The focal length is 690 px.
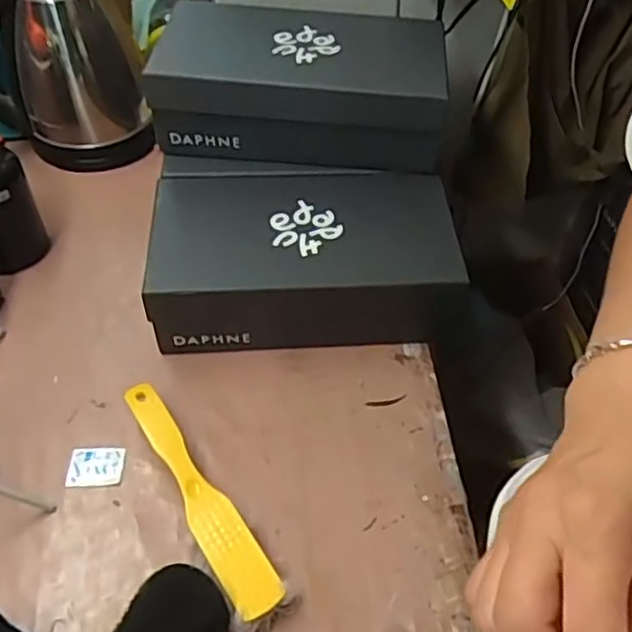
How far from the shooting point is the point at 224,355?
69.3cm

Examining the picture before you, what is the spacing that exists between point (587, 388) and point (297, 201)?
42.8 centimetres

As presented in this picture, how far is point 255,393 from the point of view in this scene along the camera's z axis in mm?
663

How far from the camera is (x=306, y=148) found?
0.711 metres

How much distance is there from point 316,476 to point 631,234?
0.354 meters

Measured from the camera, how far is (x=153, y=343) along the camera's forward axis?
27.26 inches

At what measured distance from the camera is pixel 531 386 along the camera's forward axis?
46.15 inches

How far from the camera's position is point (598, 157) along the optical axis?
86.6 centimetres

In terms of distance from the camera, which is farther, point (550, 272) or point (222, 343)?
point (550, 272)

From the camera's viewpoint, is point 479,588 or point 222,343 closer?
point 479,588

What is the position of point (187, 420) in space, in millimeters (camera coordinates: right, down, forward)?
(-115, 95, 639)

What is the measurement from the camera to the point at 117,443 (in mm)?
633

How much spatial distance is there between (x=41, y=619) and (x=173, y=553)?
10.2 cm

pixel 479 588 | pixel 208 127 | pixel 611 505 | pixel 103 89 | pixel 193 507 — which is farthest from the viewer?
pixel 103 89

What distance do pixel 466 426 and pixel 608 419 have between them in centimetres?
88.8

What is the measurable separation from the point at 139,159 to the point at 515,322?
0.657 m

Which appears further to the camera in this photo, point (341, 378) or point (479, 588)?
point (341, 378)

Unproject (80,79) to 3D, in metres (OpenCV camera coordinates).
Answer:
(-0.280, -0.282, 0.831)

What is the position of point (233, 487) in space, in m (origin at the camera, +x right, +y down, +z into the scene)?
(-0.070, 0.147, 0.604)

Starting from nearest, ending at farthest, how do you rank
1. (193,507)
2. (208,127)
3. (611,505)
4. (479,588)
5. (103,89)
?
(611,505) → (479,588) → (193,507) → (208,127) → (103,89)

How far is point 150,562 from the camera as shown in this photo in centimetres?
56.6

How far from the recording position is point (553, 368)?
118.0 centimetres

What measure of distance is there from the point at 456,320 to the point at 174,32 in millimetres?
631
